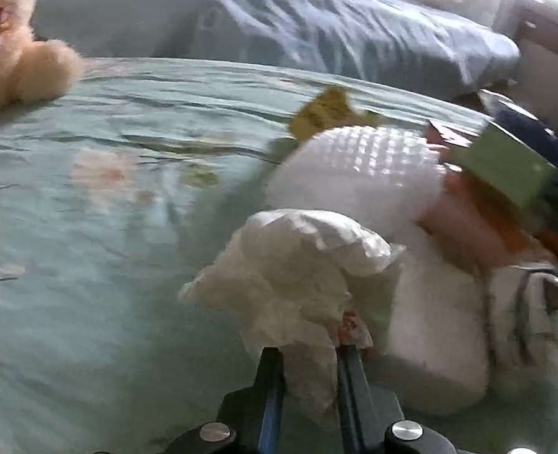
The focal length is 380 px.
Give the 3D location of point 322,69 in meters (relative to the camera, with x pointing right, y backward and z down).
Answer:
(0.059, -0.522, -0.228)

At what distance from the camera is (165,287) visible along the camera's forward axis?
16.7 centimetres

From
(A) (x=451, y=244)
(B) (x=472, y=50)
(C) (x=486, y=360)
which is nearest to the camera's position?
(C) (x=486, y=360)

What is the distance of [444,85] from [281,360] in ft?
3.25

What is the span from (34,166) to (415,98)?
391mm

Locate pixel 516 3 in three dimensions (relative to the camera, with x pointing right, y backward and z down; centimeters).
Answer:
(115.1, -142.3, -116.9)

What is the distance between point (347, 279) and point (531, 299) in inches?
3.28

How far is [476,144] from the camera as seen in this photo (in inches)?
7.35

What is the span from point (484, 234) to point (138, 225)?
0.18 m

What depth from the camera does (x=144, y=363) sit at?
0.453 ft

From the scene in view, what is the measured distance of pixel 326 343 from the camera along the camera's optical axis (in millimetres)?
109

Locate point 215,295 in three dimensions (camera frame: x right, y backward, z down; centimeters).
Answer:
(-2.1, -12.2, 2.2)

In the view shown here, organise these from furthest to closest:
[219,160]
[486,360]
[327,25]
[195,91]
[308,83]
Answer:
[327,25] > [308,83] > [195,91] > [219,160] > [486,360]

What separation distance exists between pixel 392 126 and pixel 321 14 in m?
0.32

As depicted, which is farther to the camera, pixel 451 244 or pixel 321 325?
pixel 451 244

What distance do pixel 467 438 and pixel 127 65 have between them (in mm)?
437

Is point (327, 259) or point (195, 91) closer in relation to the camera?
point (327, 259)

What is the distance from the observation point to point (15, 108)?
28.7 centimetres

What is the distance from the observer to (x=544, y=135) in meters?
0.20

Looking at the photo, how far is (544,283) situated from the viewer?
130mm

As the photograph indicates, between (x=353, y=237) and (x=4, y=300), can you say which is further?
(x=4, y=300)

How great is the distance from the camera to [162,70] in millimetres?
368

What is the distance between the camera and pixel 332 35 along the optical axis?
532 mm
